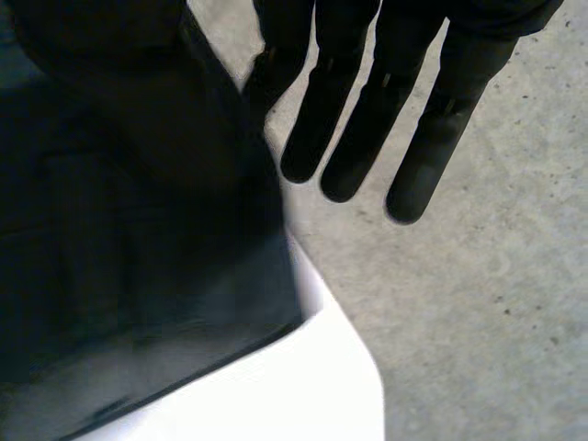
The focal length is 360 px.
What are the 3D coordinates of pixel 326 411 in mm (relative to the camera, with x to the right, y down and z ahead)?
(35, 190, 353)

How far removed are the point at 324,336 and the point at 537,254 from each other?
1.040 ft

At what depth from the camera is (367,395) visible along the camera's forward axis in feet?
1.54

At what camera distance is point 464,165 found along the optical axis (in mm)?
498

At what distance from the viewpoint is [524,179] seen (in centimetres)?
48.3

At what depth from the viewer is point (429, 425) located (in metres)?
0.58

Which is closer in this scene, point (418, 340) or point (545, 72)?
point (545, 72)

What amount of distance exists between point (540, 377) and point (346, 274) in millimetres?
316

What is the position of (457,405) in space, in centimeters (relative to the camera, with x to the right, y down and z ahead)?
(26.0, 29.4, 56.1)

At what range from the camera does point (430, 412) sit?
0.57 metres

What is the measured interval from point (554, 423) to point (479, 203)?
349 mm

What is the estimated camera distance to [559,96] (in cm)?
45.7

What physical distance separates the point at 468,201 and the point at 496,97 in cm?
14.1

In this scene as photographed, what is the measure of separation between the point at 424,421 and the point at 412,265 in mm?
262

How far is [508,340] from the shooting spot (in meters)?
0.53

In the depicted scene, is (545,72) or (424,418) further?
(424,418)

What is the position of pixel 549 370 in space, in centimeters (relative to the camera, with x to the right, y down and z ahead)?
(37.5, 22.2, 51.9)

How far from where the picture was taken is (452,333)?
21.39 inches

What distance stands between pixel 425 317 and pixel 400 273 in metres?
0.08

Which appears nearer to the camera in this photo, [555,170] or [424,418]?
[555,170]

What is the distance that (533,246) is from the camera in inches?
19.51
